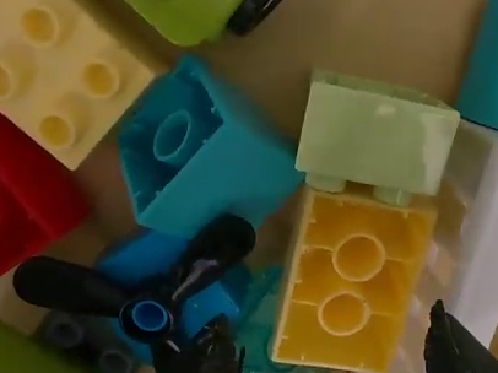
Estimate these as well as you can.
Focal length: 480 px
(1) How far away from the viewer does the teal block @ (200, 146) sit?
(A) 0.267 m
(B) 0.108 m
(C) 0.170 m
Solution: B
(2) How far must you still advance to be level with the orange-yellow brick @ (344, 319)?
Solution: 0.018 m
(3) what in-plane offset gets the end effector aligned with the teal block @ (200, 146) in the wrist cam view
(A) right by 0.028 m, down by 0.030 m
(B) left by 0.028 m, down by 0.030 m
(C) right by 0.028 m, up by 0.030 m
(D) left by 0.028 m, up by 0.030 m
Solution: D
(4) Please report the up or down distance, in the wrist camera image, between the gripper's pointing line and the pale green brick @ (378, 134).
(A) up by 0.036 m
(B) down by 0.036 m
Solution: A
(5) In the approach direction, what's the distance between the fingertips and the pale green brick @ (378, 134)?
(A) 0.067 m
(B) 0.021 m
(C) 0.037 m
Solution: B
(6) Is the pale green brick @ (378, 134) left or right of the robot hand?
(A) right
(B) left
Solution: A
